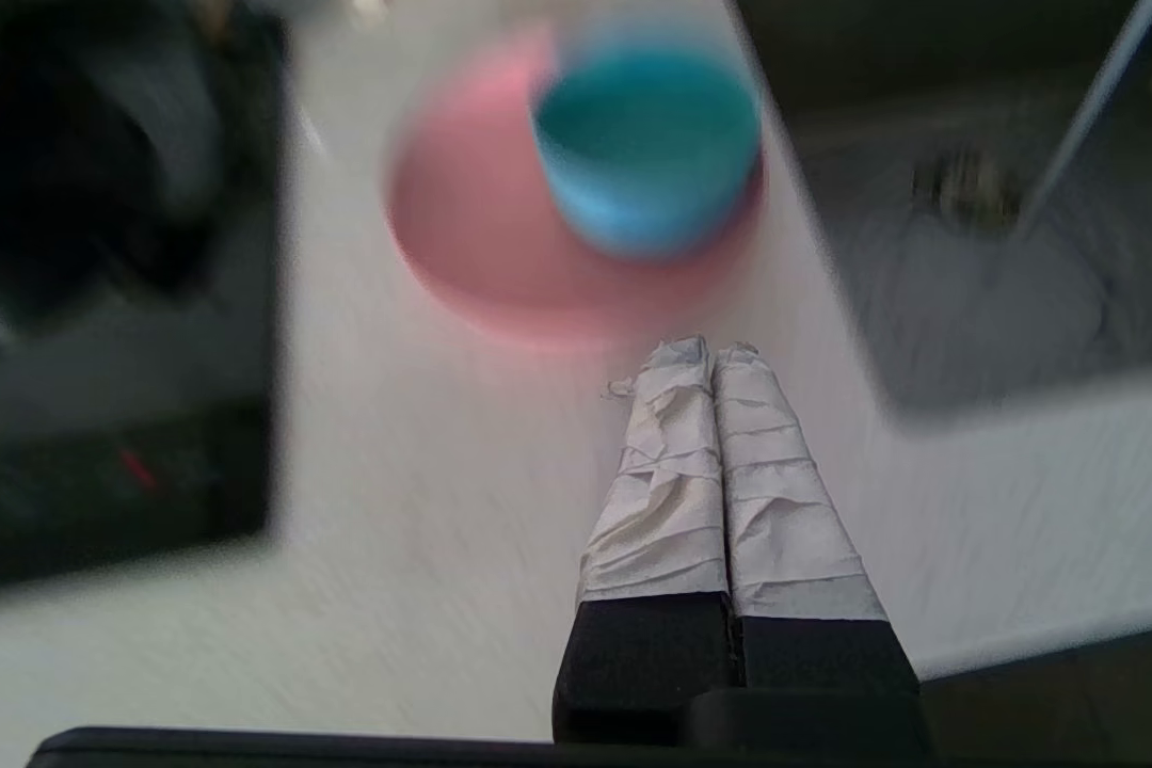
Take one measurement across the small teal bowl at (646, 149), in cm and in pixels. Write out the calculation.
Real size ≈ 12.1 cm
Edges: (646, 43), (646, 259)
Size in pixels = 259 - 43 = 216 px
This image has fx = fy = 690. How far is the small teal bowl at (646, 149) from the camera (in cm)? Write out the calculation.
Distance = focal length * real size / size in pixels = 690 * 12.1 / 216 = 38.7 cm
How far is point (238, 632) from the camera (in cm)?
30.4
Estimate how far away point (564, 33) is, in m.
0.455
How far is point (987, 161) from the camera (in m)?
0.668
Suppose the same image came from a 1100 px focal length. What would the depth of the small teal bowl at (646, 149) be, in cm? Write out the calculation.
Distance = focal length * real size / size in pixels = 1100 * 12.1 / 216 = 61.6 cm
